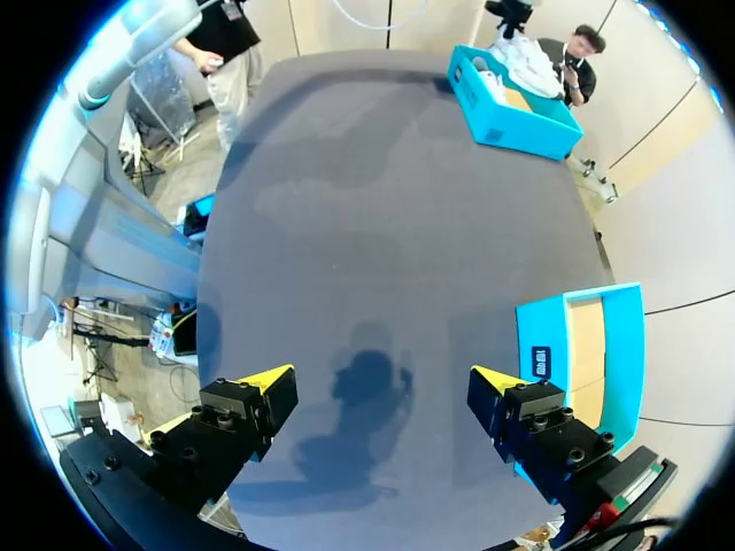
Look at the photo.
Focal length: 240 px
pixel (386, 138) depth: 493 millimetres
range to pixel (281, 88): 540 millimetres
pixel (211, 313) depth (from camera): 393 millimetres
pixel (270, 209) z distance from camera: 443 millimetres
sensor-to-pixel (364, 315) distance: 408 millimetres
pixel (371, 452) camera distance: 355 millimetres
